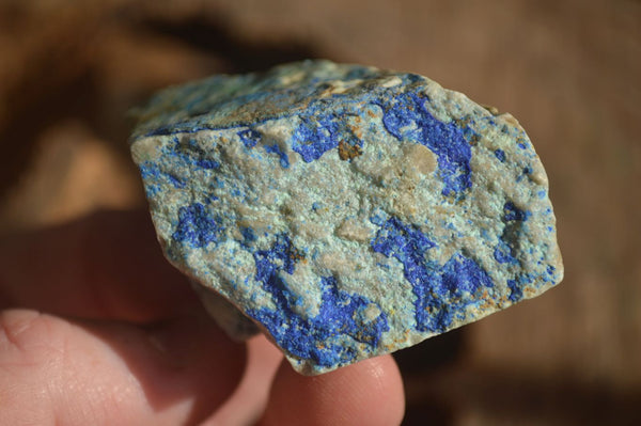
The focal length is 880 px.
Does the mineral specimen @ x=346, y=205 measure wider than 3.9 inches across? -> No
